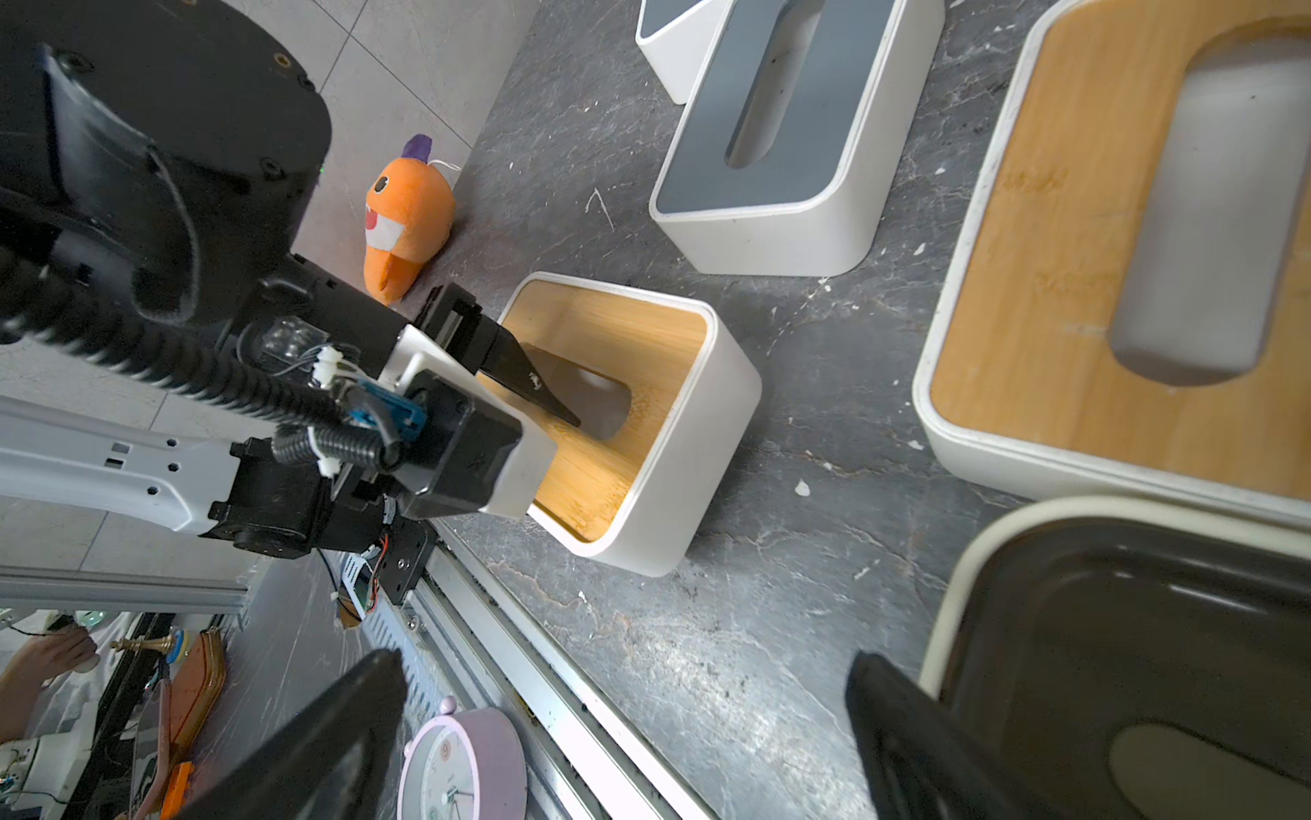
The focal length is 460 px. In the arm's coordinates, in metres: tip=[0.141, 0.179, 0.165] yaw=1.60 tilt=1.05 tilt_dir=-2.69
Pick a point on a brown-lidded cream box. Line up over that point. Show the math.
Brown-lidded cream box: pixel (1135, 638)
Spot straight below the gripper: (836, 662)
Error right in the image: about 0.091 m
Error up in the image: about 0.007 m
Image right, in the arm's axes = (cos(yaw), sin(yaw)) = (cos(1.60), sin(1.60)) = (-0.029, 1.000)
Image up, in the arm's axes = (-sin(yaw), cos(yaw)) = (-1.000, -0.029)
Move = error right * image right + error up * image up = 0.091 * (-0.029, 1.000) + 0.007 * (-1.000, -0.029) = (-0.010, 0.091) m
New position = tip + move = (0.141, 0.179) + (-0.010, 0.091) = (0.131, 0.270) m
Distance to move = sqrt((-0.010)^2 + 0.091^2) = 0.092 m
Already lined up (within 0.02 m)? 0.092 >= 0.02, so no
